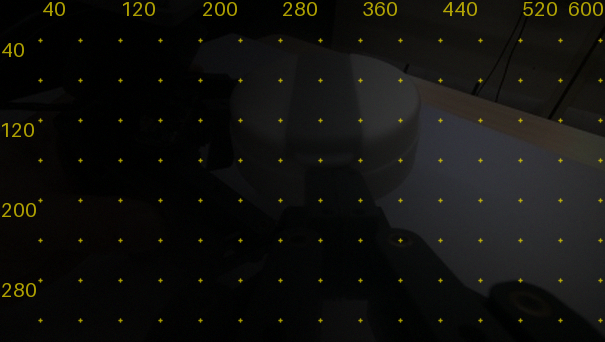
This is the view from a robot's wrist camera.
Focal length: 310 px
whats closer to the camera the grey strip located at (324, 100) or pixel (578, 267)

grey strip located at (324, 100)

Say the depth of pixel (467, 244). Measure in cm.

20.6

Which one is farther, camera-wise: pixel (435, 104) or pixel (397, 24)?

pixel (397, 24)

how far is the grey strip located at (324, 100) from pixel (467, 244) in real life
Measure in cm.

16.0

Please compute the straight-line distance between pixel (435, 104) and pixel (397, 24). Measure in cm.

114.0

